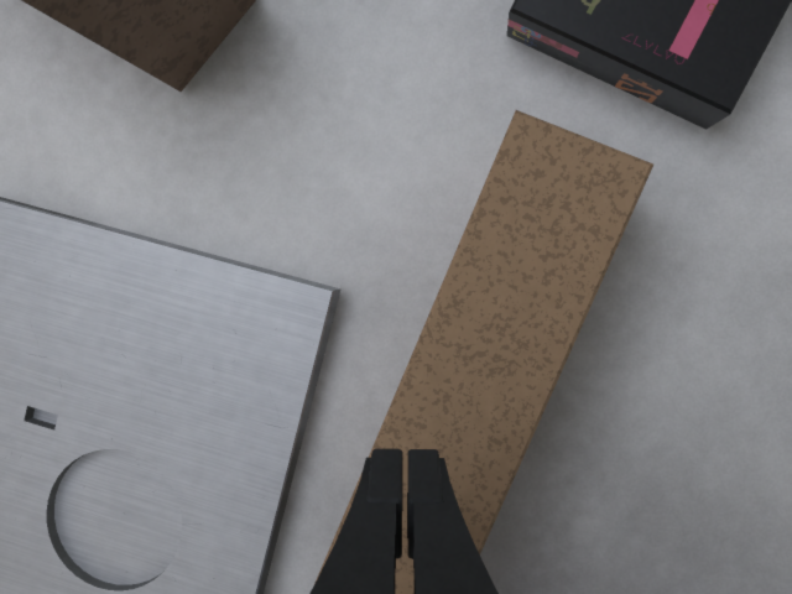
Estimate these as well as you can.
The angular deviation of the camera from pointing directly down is 7 degrees.
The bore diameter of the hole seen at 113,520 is 4.0 centimetres.
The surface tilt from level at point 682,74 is 0 degrees.
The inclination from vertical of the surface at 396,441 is 90 degrees.
